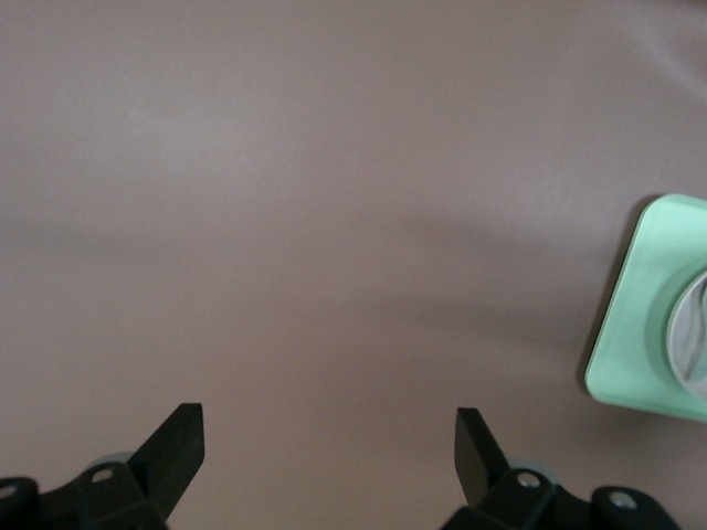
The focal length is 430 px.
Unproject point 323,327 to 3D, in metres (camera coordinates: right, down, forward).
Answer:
(-0.041, 0.070, 0.521)

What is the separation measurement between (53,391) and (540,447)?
2.053ft

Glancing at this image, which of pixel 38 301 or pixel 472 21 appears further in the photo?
pixel 38 301

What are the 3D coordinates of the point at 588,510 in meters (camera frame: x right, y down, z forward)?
(0.055, 0.058, 0.101)

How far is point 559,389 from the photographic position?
54.8cm

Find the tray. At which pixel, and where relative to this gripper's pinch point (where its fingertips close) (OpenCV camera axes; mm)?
(641, 332), offset (367, 17, 369)

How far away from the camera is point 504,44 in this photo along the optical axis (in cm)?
46.8

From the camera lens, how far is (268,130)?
0.476m

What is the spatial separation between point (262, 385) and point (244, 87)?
0.350 m

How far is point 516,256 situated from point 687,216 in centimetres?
20.9

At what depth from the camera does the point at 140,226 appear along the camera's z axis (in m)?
0.491

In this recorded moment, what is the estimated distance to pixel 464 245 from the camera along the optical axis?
0.509 metres

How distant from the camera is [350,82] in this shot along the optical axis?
470 mm

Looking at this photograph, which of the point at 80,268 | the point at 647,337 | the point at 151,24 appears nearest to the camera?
the point at 151,24

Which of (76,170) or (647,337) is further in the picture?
(647,337)

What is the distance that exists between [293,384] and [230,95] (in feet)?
1.137

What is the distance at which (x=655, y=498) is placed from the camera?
58.4 cm

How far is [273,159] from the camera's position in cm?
48.2
